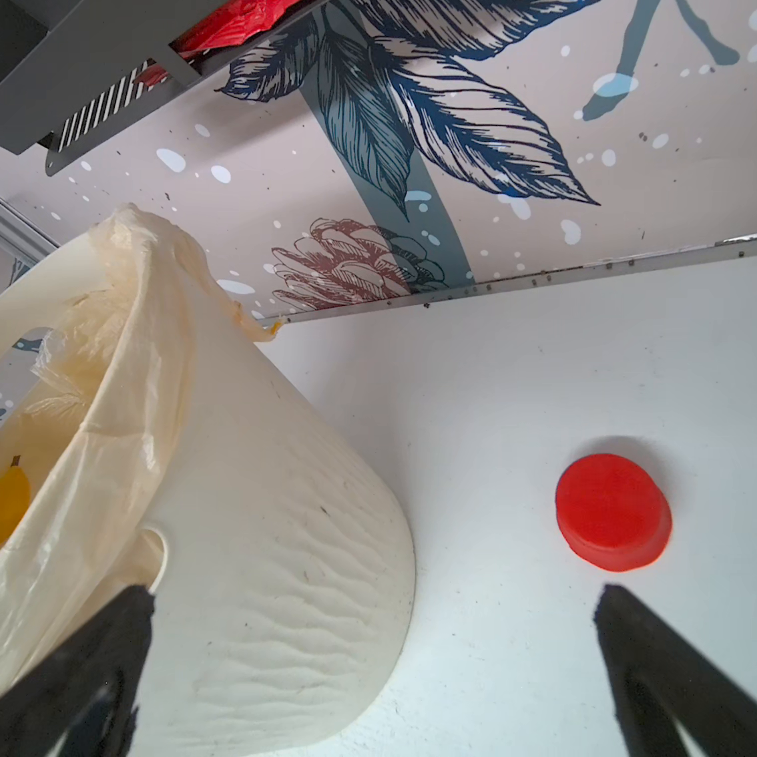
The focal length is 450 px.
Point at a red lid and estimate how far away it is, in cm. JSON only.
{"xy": [614, 508], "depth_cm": 30.1}
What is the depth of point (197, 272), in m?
0.252
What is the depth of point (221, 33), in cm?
22.7
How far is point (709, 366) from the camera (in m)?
0.345
